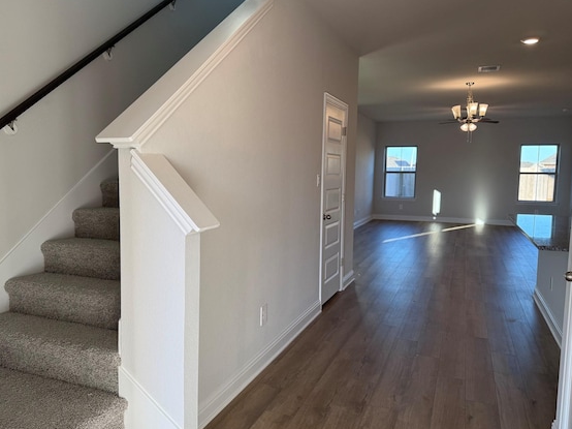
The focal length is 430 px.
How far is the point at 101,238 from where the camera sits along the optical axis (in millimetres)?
2647

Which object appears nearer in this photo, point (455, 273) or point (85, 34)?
point (85, 34)

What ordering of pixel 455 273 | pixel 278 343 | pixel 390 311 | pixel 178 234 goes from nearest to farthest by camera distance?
pixel 178 234
pixel 278 343
pixel 390 311
pixel 455 273

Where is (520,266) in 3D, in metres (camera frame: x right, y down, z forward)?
(3.27, 0.72, 6.14)

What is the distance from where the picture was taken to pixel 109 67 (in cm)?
299

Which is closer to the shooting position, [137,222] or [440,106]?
[137,222]

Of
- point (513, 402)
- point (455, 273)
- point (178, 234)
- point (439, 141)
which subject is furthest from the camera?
point (439, 141)

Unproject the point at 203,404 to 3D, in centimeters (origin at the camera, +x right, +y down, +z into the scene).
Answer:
(-42, 97, 219)

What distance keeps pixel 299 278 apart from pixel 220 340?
126 cm

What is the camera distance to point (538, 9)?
3482 mm

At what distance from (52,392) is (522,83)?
696 centimetres

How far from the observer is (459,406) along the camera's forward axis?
2453 mm

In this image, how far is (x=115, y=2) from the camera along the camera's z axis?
300cm

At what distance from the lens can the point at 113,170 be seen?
120 inches

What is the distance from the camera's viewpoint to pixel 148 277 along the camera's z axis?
1.70m

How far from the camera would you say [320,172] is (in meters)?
3.89

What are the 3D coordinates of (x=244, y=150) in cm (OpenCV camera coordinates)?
(-24, -37, 252)

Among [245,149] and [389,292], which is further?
[389,292]

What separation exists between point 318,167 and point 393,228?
659cm

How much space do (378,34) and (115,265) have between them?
321 centimetres

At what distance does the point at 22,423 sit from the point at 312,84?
296 centimetres

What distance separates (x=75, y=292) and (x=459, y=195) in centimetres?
1066

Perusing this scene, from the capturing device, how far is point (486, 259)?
6.56m
